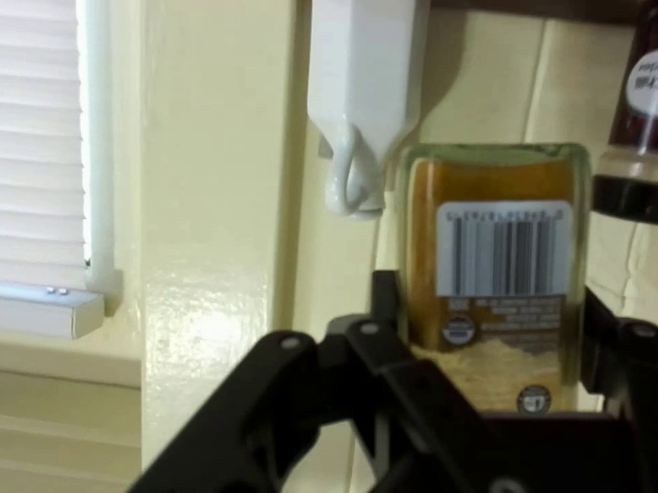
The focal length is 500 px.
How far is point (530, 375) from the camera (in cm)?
13.4
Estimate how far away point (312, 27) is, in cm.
25.5
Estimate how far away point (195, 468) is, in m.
0.08
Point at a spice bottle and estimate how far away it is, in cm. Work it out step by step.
Pixel: (494, 209)
Endpoints: (403, 279), (582, 279)
Span in the image = 582 - 403 = 179 px
Actual span ≈ 4.7 cm
Distance = focal length · actual span / span in the image = 500 · 4.7 / 179 = 13.1 cm
